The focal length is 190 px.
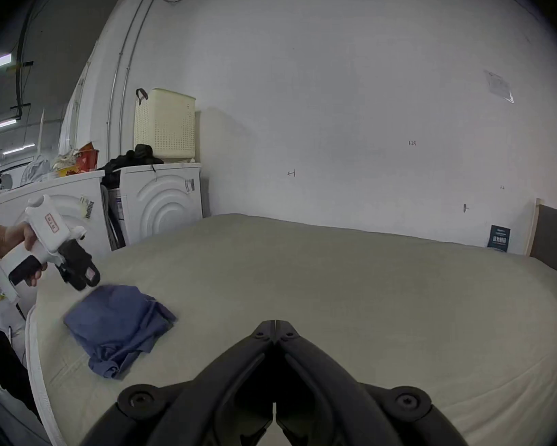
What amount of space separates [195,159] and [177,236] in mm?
756

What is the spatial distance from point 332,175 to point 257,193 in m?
0.462

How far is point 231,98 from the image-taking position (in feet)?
3.621

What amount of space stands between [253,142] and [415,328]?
116.2cm

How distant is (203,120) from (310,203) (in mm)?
978

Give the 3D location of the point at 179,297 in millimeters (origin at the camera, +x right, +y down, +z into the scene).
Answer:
(-216, 158, 364)

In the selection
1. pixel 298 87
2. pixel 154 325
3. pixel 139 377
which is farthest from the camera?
pixel 298 87

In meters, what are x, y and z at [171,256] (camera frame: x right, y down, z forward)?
(-0.351, 0.106, 0.568)

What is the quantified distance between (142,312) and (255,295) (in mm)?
232

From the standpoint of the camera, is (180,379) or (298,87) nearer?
(180,379)

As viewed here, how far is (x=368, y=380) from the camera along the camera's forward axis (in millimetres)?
175

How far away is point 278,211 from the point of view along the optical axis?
3.749 feet

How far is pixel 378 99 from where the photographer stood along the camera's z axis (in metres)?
0.777

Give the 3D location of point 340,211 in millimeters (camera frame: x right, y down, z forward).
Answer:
(328, -65, 991)

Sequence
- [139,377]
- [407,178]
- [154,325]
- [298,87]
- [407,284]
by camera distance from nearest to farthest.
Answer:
[139,377]
[154,325]
[407,284]
[407,178]
[298,87]

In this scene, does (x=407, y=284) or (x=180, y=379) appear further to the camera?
(x=407, y=284)

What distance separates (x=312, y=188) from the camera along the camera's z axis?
102.9cm

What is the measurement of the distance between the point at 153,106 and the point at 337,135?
1062mm

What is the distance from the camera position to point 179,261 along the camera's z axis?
54.1cm

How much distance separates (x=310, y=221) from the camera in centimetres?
107.3

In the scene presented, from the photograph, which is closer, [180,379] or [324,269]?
[180,379]

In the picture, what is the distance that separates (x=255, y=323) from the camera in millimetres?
298

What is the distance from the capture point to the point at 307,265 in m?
0.518
